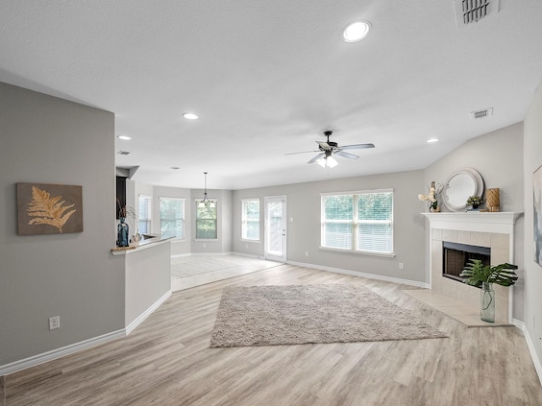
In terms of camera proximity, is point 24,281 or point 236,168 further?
point 236,168

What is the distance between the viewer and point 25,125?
239 cm

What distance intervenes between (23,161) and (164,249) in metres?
2.44

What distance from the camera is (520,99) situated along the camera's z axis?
8.90 feet

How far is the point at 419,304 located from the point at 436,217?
5.29 feet

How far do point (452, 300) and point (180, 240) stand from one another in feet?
24.4

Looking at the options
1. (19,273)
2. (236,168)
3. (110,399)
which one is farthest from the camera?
(236,168)

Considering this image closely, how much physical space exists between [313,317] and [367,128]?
8.95 ft

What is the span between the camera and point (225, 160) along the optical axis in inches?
219

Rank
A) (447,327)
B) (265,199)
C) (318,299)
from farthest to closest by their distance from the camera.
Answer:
(265,199)
(318,299)
(447,327)

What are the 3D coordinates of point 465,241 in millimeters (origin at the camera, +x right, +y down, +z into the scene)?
(3108, 622, 4202)

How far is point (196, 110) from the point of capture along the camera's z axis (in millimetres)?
2928

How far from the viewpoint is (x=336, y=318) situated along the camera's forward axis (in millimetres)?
3628

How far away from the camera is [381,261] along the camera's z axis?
5.83 metres

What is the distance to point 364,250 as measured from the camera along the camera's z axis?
20.0ft

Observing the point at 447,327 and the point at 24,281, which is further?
the point at 447,327

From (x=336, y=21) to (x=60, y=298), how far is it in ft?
11.2

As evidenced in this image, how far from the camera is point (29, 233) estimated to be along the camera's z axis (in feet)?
7.76

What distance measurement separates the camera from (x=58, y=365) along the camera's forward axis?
7.84 feet

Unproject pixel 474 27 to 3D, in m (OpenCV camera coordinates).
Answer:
(1.24, -1.07, 1.65)

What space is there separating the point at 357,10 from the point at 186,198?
26.8 feet

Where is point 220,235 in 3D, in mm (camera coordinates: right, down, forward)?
(-1806, 1178, 9135)

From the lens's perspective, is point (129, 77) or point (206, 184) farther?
point (206, 184)
